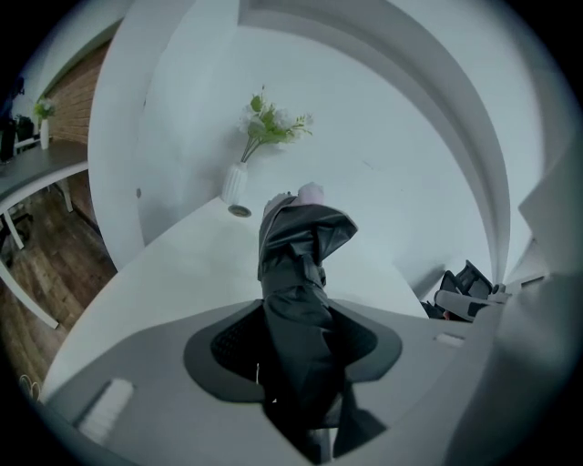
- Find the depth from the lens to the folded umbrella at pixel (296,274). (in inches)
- That's 4.0 in.
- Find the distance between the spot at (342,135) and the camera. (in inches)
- Looks like 13.4 in.
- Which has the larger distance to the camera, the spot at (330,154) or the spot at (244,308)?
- That would be the spot at (330,154).
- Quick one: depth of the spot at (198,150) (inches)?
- 13.9 in, roughly.
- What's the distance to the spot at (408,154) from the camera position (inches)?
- I'd say 13.7 in.
